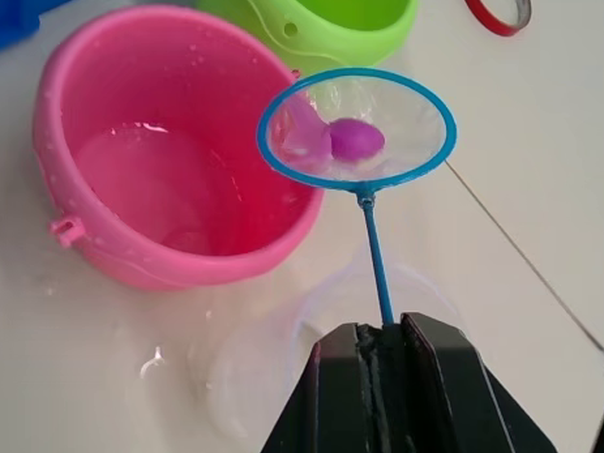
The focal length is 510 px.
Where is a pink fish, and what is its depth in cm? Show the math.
Pixel: (354, 139)
Edges: (274, 121), (362, 159)
Apparent size = sqrt((362 - 274)^2 + (159 - 121)^2) = 96 px
True size ≈ 3.9 cm
Depth = focal length * true size / apparent size = 510 * 3.9 / 96 = 20.7 cm
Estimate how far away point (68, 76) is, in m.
0.18
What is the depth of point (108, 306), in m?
0.26
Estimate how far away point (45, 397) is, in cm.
23.8
